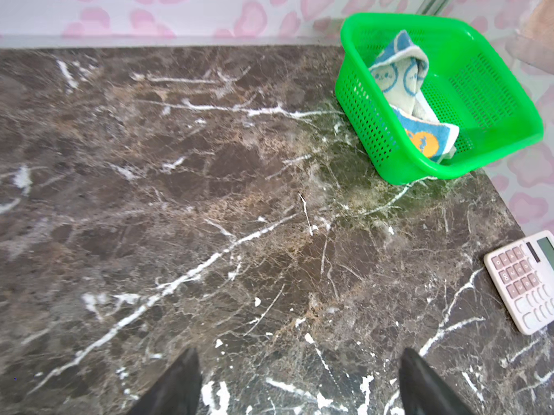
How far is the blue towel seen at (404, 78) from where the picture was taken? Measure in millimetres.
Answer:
398
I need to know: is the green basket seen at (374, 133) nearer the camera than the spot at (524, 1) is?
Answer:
Yes.
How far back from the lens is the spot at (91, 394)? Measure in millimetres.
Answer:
233
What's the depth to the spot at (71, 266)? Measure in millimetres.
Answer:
264
